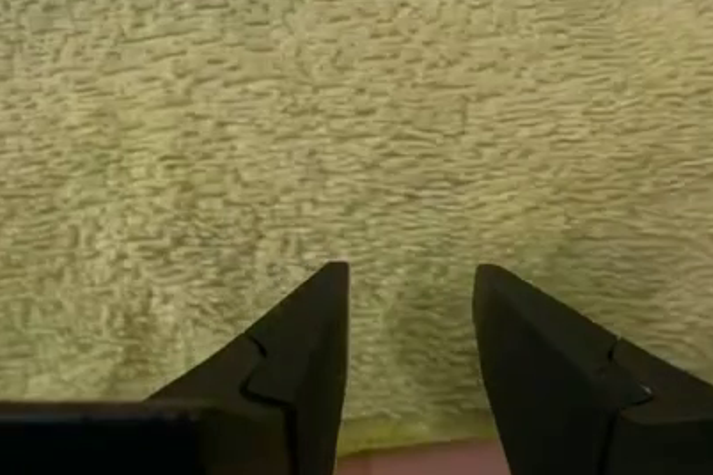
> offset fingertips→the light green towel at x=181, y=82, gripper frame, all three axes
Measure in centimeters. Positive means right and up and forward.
(-5.5, +3.4, +4.0)
